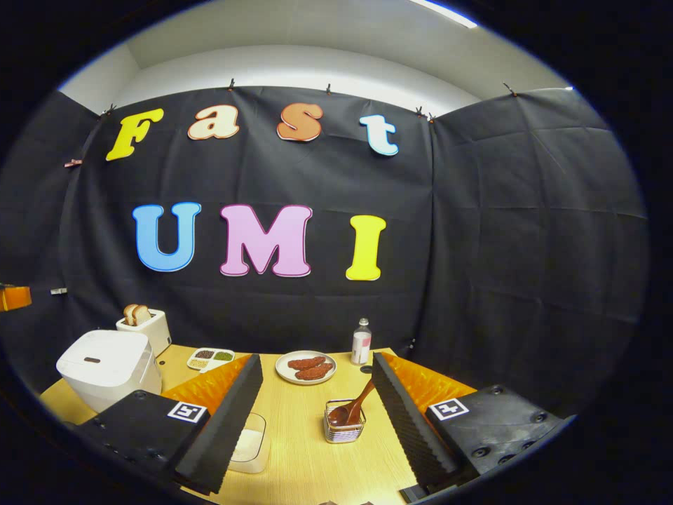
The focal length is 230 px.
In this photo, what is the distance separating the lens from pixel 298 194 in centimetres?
88.4

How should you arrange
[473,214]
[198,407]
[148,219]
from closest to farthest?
[198,407], [148,219], [473,214]

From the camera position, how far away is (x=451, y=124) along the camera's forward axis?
1002 mm

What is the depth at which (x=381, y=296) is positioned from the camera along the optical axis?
3.249ft

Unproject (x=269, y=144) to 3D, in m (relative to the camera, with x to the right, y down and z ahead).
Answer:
(-0.279, -0.539, 0.843)

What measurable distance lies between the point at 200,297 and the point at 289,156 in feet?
2.52

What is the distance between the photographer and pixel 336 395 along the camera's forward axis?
1.690ft

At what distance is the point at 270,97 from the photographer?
840mm

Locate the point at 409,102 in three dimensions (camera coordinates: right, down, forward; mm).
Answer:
(532, -1165, 1159)

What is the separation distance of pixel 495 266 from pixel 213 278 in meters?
1.15

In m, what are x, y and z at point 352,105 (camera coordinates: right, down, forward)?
(0.115, -0.923, 0.994)

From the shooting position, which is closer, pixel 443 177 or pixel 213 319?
pixel 213 319

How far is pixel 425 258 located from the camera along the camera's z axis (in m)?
1.07

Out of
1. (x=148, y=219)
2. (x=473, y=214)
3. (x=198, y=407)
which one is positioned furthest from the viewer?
(x=473, y=214)

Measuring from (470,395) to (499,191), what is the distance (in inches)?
40.98

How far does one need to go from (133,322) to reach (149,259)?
0.32 m

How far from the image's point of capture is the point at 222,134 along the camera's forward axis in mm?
754

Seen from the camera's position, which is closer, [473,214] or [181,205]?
[181,205]

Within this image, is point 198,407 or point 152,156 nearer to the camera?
point 198,407

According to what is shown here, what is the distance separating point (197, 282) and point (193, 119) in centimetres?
87.2

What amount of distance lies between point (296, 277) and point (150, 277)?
2.091ft

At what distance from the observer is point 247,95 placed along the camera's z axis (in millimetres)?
796

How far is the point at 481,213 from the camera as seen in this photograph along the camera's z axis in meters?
0.86
